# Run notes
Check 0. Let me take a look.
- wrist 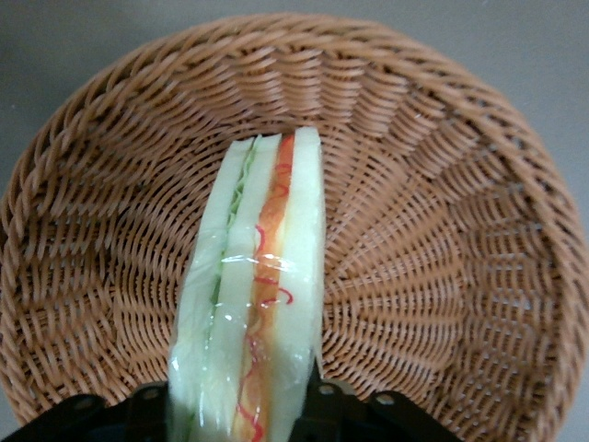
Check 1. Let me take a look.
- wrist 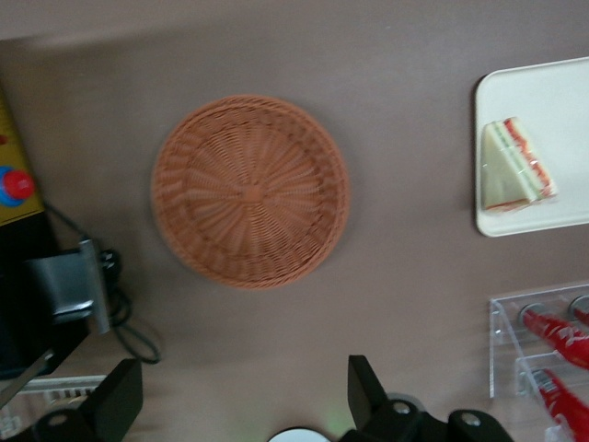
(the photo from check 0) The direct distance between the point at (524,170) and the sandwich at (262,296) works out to 12.4 centimetres.
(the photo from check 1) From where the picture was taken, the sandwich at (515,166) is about 54.1 centimetres away.
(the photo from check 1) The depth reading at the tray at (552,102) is 55.2 centimetres.
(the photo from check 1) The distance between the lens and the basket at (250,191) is 56.9 centimetres.
